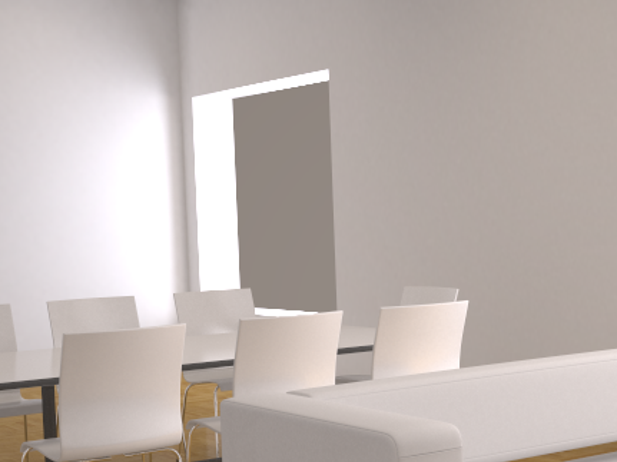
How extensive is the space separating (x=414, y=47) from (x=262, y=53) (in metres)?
2.14

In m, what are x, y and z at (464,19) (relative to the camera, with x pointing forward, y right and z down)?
(8.35, 1.03, -1.39)

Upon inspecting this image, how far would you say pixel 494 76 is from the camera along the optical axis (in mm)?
8103

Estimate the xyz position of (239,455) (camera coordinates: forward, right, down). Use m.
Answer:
(3.20, -0.17, 0.56)

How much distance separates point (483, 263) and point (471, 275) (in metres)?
0.15

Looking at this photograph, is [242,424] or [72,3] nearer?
[242,424]

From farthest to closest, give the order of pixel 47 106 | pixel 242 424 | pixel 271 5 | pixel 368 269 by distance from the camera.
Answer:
pixel 47 106 > pixel 271 5 > pixel 368 269 > pixel 242 424

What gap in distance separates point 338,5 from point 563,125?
8.79ft

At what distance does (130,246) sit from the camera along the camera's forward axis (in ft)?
38.5

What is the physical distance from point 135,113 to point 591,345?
569cm

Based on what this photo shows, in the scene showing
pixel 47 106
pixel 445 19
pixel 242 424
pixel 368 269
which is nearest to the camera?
pixel 242 424

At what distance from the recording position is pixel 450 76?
850cm

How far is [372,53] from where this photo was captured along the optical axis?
9283 millimetres

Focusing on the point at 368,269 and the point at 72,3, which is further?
the point at 72,3

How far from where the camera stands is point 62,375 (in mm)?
4702

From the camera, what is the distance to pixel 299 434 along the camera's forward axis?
2.95 metres

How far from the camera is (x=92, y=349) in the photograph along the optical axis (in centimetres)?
471

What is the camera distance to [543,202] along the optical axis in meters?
7.74

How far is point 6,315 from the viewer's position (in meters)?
6.63

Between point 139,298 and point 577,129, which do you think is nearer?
point 577,129

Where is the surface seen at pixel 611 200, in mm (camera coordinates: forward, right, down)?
(7218, 1752, -178)

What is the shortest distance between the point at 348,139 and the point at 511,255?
2051 millimetres

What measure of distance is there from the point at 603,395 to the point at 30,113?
8312 mm
